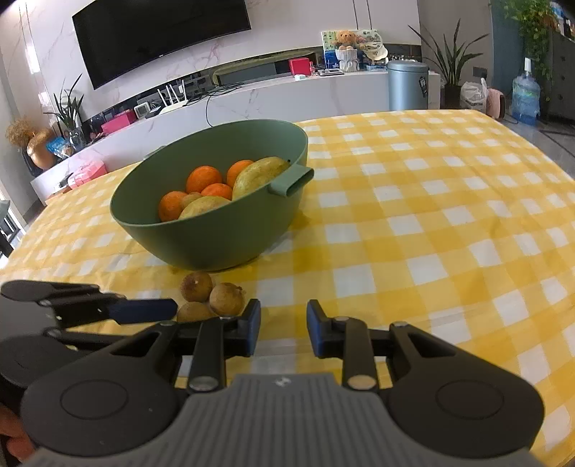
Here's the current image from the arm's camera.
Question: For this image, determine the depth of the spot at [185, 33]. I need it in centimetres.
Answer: 123 cm

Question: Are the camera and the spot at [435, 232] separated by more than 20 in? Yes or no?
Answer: no

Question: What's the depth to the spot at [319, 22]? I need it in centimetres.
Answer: 131 cm

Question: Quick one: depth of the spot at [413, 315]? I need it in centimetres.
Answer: 17 cm

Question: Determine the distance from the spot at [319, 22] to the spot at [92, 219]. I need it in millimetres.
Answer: 1761 mm

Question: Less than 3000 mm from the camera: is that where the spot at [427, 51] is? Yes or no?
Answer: yes

